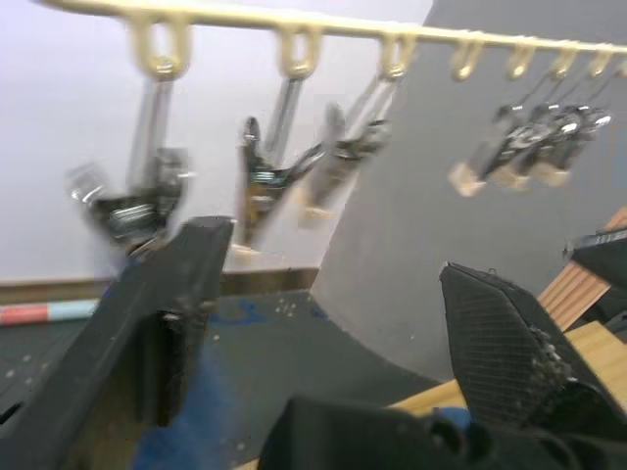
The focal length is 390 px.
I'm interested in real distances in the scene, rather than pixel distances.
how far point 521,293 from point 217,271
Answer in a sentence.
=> The direct distance between point 521,293 and point 217,271 works out to 6.5 centimeters.
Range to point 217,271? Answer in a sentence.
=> The estimated depth of point 217,271 from the camera is 8.3 centimeters.
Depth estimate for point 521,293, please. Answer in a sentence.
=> Seen from the camera, point 521,293 lies at a depth of 8.2 centimeters.
